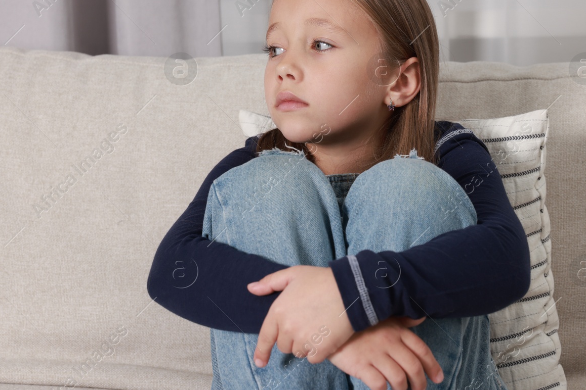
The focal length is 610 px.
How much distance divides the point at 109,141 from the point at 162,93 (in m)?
0.13

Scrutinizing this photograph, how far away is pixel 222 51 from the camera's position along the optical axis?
1.52 meters

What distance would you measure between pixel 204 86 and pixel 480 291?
0.64 metres

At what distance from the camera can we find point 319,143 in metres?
0.95

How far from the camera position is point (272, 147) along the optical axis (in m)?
0.95

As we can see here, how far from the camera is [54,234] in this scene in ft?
3.37

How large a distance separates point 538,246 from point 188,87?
637mm

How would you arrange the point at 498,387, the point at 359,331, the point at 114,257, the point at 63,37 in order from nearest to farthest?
the point at 359,331 < the point at 498,387 < the point at 114,257 < the point at 63,37

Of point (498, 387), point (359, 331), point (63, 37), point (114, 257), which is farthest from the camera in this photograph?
point (63, 37)

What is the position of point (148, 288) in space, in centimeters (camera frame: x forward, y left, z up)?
(78, 19, -12)

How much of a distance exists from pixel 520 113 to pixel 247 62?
487 mm

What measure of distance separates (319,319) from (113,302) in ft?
1.72

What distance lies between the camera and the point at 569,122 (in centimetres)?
102

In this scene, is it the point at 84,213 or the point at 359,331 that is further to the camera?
the point at 84,213

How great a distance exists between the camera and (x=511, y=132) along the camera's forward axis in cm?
92

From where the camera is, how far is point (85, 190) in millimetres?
1037

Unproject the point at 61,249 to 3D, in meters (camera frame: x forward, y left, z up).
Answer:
(1.03, 0.39, -0.09)

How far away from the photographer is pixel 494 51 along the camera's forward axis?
1480mm

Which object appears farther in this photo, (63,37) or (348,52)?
(63,37)

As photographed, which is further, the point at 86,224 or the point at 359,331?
the point at 86,224

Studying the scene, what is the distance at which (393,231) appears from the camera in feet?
2.14

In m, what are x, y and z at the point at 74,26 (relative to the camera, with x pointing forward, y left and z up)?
(1.47, 0.54, 0.42)

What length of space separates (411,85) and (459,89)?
0.54 feet
